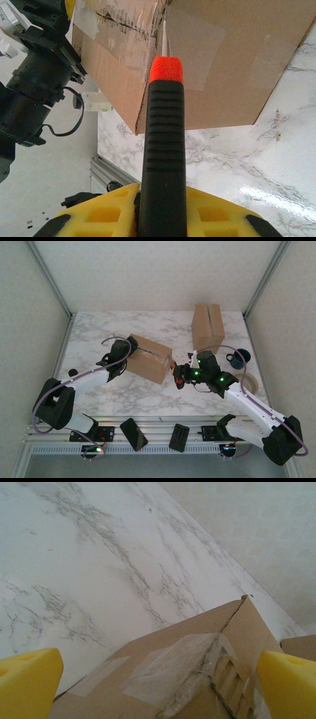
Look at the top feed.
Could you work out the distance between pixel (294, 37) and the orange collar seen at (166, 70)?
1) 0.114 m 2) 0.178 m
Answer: 2) 0.178 m
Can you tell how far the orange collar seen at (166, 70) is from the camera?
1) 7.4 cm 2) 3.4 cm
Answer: 1) 7.4 cm
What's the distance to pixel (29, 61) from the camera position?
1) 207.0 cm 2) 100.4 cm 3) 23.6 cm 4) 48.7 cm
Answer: 3) 23.6 cm
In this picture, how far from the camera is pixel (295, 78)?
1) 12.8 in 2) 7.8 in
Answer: 2) 7.8 in
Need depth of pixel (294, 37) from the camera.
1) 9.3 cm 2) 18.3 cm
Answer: 2) 18.3 cm
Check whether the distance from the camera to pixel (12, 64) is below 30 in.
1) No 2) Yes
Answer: 2) Yes
